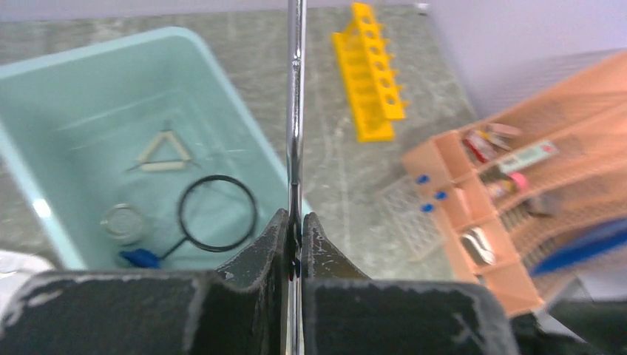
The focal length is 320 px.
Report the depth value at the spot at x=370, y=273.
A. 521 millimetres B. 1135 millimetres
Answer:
A
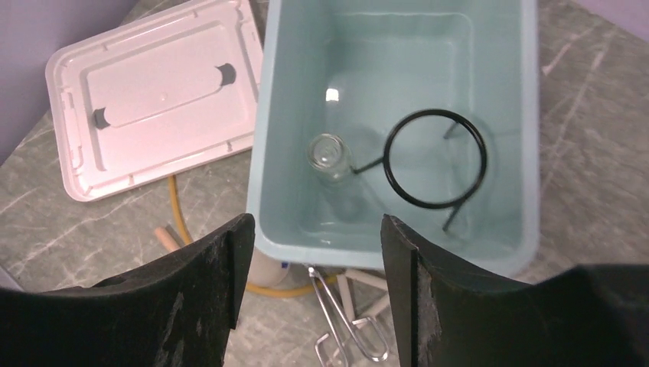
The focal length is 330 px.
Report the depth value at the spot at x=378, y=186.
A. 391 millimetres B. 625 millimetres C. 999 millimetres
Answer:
A
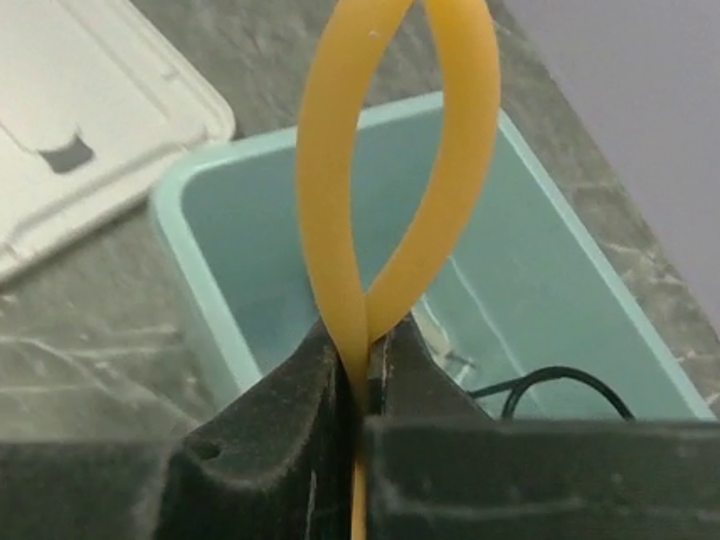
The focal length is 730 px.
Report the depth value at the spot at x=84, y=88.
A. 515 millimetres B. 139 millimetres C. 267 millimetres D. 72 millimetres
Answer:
A
